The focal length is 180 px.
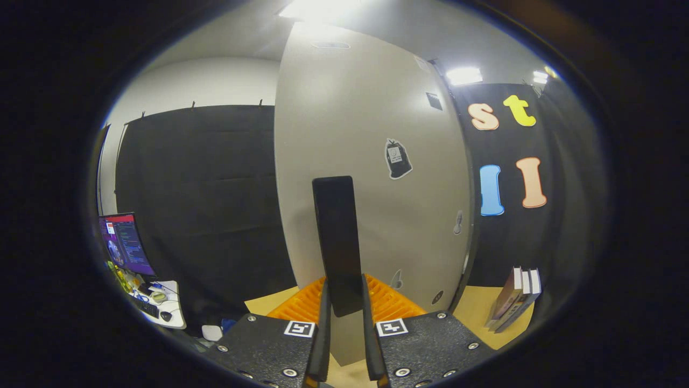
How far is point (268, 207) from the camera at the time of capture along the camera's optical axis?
1.08m

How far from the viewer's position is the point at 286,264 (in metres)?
1.12

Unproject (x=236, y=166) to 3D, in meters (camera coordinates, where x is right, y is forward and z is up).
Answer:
(-0.725, 0.943, 0.255)

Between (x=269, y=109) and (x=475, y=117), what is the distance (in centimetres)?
139.4

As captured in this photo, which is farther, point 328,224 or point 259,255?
point 259,255

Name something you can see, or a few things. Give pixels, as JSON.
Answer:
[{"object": "cluttered white desk", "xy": [161, 307]}, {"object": "wooden tabletop", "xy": [473, 312]}, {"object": "monitor", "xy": [124, 244]}, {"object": "tall pale-grey cabinet door", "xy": [371, 161]}]

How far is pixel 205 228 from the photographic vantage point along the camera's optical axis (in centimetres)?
78.8

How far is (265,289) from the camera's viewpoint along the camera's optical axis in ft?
3.27

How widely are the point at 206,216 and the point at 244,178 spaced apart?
0.37 m

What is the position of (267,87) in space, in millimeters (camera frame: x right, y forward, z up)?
(-683, 1048, 1086)

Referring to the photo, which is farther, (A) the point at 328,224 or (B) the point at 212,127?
(B) the point at 212,127

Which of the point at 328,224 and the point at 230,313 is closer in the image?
the point at 328,224

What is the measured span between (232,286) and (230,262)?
0.678 feet

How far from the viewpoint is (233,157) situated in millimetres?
927

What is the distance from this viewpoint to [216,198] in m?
0.86

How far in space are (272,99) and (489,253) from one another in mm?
1884

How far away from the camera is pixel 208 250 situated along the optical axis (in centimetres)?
78.1

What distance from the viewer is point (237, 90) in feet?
2.90
